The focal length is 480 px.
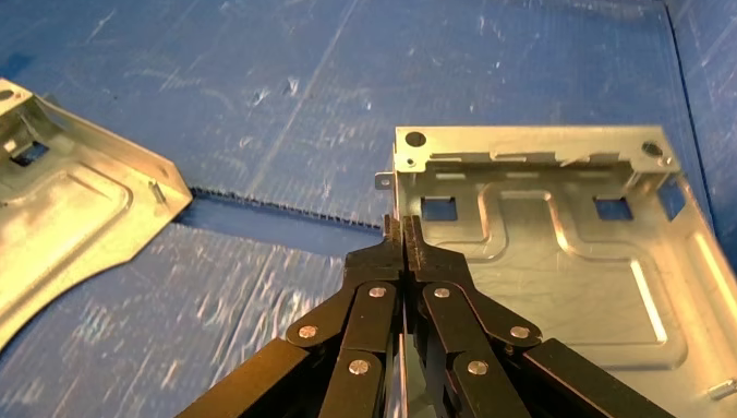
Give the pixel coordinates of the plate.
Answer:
(569, 275)

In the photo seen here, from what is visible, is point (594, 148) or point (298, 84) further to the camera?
point (298, 84)

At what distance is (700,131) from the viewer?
0.833 feet

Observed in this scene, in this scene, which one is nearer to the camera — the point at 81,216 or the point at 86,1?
the point at 81,216

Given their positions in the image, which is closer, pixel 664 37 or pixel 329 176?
pixel 329 176

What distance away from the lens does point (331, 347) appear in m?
0.099

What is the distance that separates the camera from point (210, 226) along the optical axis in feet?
0.691

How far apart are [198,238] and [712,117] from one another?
264 mm

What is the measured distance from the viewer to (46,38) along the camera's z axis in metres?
0.306

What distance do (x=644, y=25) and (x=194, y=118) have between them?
29.2 cm

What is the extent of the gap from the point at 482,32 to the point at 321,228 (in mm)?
184

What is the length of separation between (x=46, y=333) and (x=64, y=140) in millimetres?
109

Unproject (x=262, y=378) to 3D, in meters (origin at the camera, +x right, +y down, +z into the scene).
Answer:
(-0.019, 0.031, 0.085)

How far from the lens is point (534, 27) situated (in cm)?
31.4

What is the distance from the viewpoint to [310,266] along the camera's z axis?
197 mm

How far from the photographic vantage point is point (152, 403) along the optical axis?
0.530 ft

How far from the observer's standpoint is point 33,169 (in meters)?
0.230

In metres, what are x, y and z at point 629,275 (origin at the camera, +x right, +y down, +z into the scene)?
(0.102, 0.026, 0.184)
